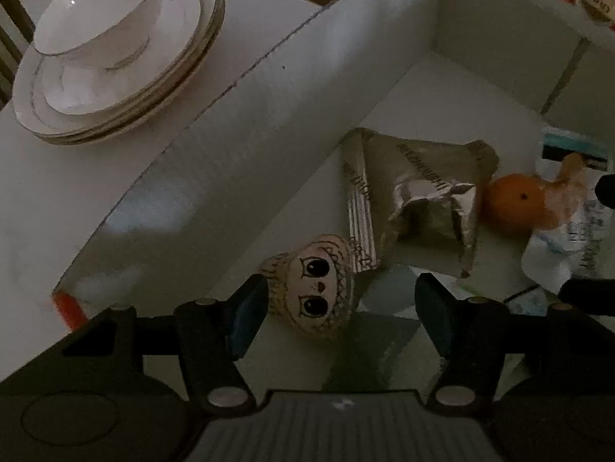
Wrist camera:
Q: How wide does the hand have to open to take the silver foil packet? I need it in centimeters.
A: 7.5
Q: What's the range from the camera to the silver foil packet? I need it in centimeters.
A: 18.9
